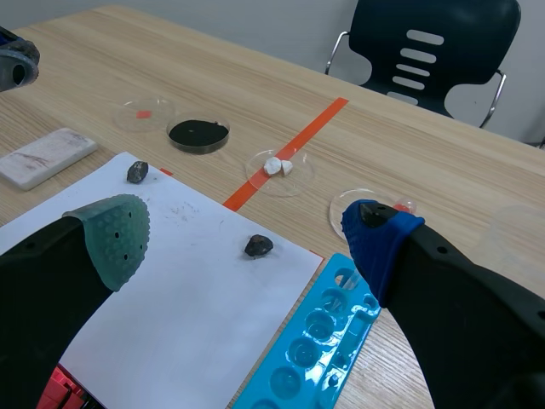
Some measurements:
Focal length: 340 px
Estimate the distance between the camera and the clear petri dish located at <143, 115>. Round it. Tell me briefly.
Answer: Maybe 0.51 m.
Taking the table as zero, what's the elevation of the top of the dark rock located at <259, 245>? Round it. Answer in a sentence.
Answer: It reaches 0.02 m.
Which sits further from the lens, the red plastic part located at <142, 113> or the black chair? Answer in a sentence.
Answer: My answer is the black chair.
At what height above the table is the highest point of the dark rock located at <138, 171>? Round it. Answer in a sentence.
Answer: It reaches 0.02 m.
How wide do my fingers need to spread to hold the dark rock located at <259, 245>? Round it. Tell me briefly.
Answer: Roughly 0.02 m.
